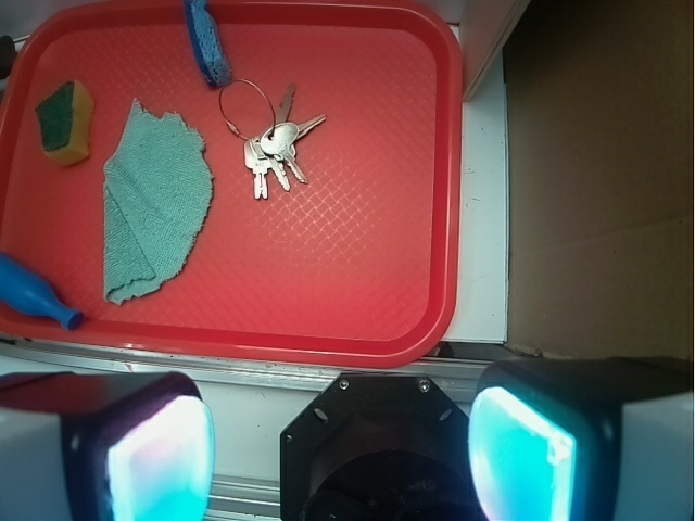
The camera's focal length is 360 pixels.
The spot at (108, 88) is how far from the spot at (358, 177), in inches? No need to be exact.
=> They're about 10 inches apart.
how far between the spot at (166, 136) and the spot at (533, 309)
[inches] No need to be exact.
=> Roughly 13 inches in a straight line.
For the log: distance between the spot at (166, 292) and the spot at (349, 337), in inches? No need to be exact.
=> About 6 inches, straight-line.
